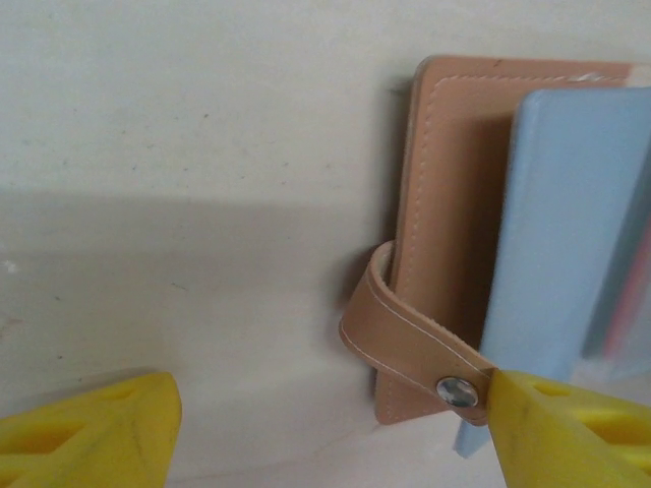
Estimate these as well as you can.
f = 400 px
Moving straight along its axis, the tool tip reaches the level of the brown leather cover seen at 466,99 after 0.03 m.
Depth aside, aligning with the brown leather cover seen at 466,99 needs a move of 0.03 m to the right and 0.06 m up.
